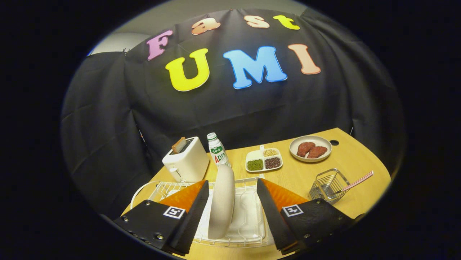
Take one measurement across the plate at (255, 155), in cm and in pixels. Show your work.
Physical size ≈ 14.5 cm
Edge pixels: (245, 160), (281, 156)
Size in pixels = √((281 − 245)² + (160 − 156)²) = 36 px
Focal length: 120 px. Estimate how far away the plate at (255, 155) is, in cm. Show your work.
Distance = focal length × physical size / size in pixels = 120 × 14.5 / 36 = 48.3 cm
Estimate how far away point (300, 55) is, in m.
0.543
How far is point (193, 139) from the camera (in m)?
0.482
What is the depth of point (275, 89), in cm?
64.0
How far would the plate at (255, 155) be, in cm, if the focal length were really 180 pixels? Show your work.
Distance = focal length × physical size / size in pixels = 180 × 14.5 / 36 = 72.5 cm
